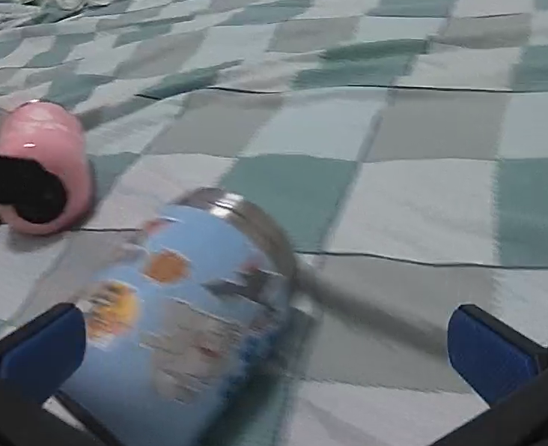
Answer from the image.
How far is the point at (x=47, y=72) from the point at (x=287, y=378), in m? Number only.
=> 0.696
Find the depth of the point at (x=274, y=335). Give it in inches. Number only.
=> 9.7
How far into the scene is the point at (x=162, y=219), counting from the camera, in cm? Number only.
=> 24.8
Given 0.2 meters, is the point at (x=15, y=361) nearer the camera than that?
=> Yep.
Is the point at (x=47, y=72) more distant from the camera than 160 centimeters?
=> Nope.
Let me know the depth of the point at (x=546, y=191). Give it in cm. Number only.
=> 30.2
